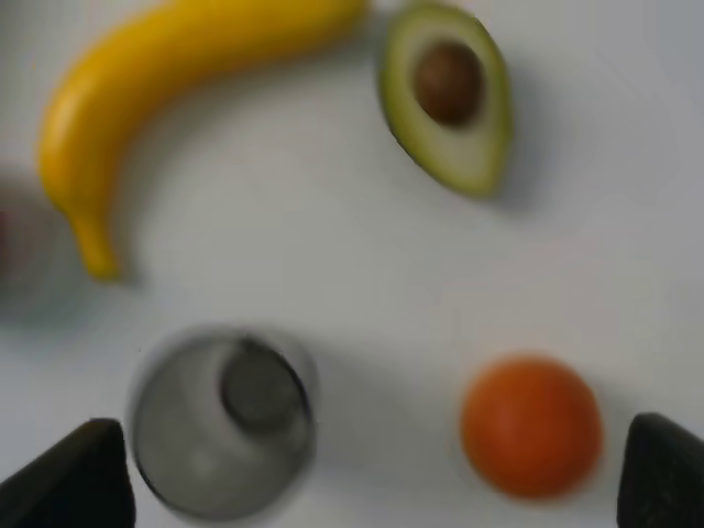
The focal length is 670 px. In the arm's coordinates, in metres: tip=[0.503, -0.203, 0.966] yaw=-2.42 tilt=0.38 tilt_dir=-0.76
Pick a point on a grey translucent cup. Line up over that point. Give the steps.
Grey translucent cup: at (224, 422)
Where the gripper would land: (358, 313)
Offset right in the image ≈ -0.060 m
Offset up in the image ≈ -0.043 m
Image right, in the arm's axes = (cos(yaw), sin(yaw)) = (cos(-2.42), sin(-2.42)) = (-0.751, -0.661)
Image up, in the arm's axes = (-sin(yaw), cos(yaw)) = (0.661, -0.751)
Move = offset right × image right + offset up × image up = -0.060 × (-0.751, -0.661) + (-0.043) × (0.661, -0.751) = (0.017, 0.072) m
Target = tip + move = (0.503, -0.203) + (0.017, 0.072) = (0.520, -0.131) m
Distance to move = √(0.017² + 0.072²) = 0.074 m
Lined up to begin with (within 0.02 m)? 0.074 ≥ 0.02, so no
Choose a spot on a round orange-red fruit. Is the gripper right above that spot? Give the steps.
Round orange-red fruit: at (531, 422)
Where the gripper would land: (358, 313)
Offset right in the image ≈ 0.080 m
Offset up in the image ≈ -0.045 m
Image right, in the arm's axes = (cos(yaw), sin(yaw)) = (cos(-2.42), sin(-2.42)) = (-0.751, -0.661)
Image up, in the arm's axes = (-sin(yaw), cos(yaw)) = (0.661, -0.751)
Move = offset right × image right + offset up × image up = 0.080 × (-0.751, -0.661) + (-0.045) × (0.661, -0.751) = (-0.090, -0.019) m
Target = tip + move = (0.503, -0.203) + (-0.090, -0.019) = (0.413, -0.222) m
Distance to move = √((-0.090)² + (-0.019)²) = 0.092 m
Lined up (within 0.02 m)? 0.092 ≥ 0.02, so no
